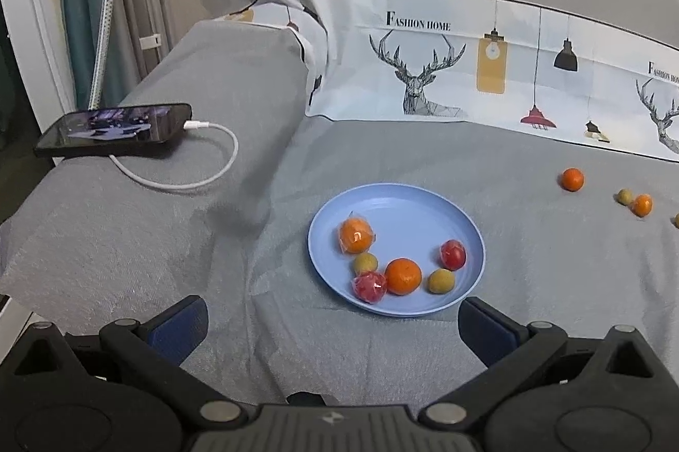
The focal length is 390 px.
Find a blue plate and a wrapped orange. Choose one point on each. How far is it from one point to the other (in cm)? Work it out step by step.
Blue plate: at (417, 201), depth ≈ 48.3 cm
Wrapped orange: at (357, 234), depth ≈ 41.3 cm
Gap in the image plane ≈ 8.8 cm
Depth gap = 48.3 - 41.3 = 7.0 cm
Distance = √(gap in the image plane² + depth gap²) = √(8.8² + 7.0²) = 11.2 cm
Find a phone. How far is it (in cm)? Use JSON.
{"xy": [114, 128], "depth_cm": 31.0}
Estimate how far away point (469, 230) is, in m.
0.44
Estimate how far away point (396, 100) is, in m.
0.72
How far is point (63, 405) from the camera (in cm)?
5.0
